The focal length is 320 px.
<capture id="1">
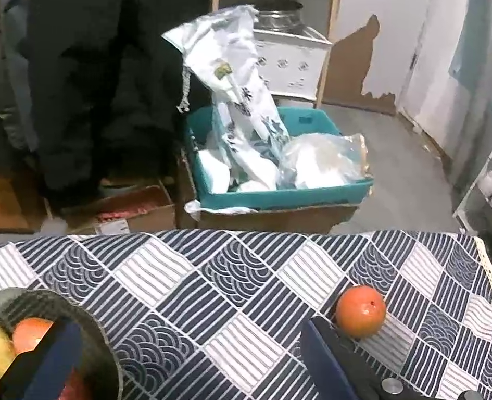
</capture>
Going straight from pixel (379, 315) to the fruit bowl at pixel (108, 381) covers 0.312 metres.
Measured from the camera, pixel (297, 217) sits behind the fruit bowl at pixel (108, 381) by 0.374 metres.
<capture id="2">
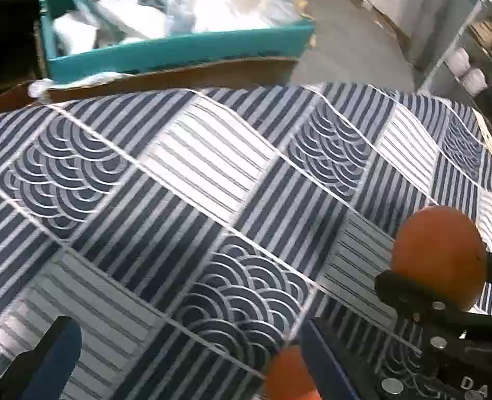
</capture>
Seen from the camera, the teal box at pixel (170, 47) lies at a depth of 0.323 metres.
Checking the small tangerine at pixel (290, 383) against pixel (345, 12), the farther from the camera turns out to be pixel (345, 12).
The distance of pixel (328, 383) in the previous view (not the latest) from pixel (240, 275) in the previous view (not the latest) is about 0.314 metres.
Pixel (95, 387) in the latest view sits 0.137 metres from the camera.
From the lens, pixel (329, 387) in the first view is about 0.083 metres away.
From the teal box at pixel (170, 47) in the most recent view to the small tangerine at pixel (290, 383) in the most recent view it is 0.337 metres.
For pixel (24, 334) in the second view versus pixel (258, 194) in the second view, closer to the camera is pixel (24, 334) in the second view.
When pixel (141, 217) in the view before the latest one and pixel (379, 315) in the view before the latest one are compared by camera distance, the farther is pixel (141, 217) in the view before the latest one.
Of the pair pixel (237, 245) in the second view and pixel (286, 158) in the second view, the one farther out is pixel (286, 158) in the second view.
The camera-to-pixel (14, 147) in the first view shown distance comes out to 0.499 metres.
